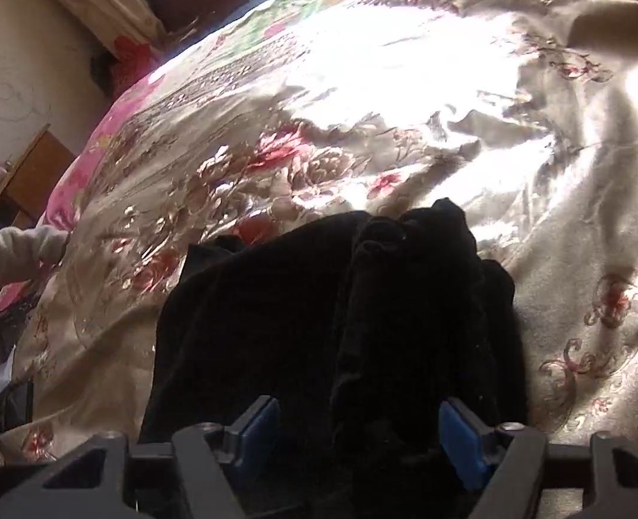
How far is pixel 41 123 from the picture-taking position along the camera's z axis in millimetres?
2029

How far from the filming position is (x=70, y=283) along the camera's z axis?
631mm

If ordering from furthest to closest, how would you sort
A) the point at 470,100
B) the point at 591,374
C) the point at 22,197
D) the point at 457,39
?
the point at 22,197
the point at 457,39
the point at 470,100
the point at 591,374

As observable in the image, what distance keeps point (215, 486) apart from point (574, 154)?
1.105 ft

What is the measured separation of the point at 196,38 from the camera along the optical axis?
1.940 metres

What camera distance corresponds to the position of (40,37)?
1991 mm

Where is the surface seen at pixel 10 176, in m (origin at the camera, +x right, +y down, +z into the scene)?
(-1.196, -0.347, 1.385)

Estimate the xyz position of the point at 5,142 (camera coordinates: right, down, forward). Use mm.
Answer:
(-1640, -641, 1825)

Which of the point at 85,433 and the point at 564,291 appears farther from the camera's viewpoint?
the point at 85,433

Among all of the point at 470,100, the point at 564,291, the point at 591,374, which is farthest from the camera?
the point at 470,100

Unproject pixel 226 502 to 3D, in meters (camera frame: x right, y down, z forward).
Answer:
(-0.015, 0.037, 0.060)

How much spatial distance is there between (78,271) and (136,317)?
0.265m

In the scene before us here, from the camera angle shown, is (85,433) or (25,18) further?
(25,18)

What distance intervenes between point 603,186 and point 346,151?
258mm

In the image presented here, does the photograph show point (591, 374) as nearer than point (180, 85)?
Yes

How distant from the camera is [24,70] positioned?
1914 mm

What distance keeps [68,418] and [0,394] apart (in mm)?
338

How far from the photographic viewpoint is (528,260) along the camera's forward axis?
264 millimetres

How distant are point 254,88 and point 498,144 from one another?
1.525 ft

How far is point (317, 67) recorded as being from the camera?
61.4 cm

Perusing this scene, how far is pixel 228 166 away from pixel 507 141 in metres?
0.360

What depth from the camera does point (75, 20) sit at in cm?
219.8

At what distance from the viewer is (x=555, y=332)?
22.5 cm
